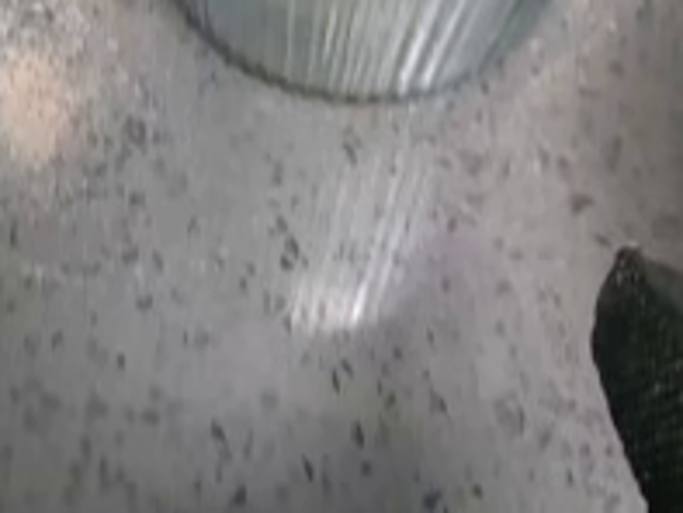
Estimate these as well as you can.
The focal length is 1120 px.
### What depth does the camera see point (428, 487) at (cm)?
About 17.8cm.

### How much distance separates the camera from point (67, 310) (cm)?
About 18.1cm.

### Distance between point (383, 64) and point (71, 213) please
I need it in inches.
About 2.2in.

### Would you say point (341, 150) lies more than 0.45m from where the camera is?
No.

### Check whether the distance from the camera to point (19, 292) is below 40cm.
Yes.

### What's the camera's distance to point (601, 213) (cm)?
About 19.7cm.

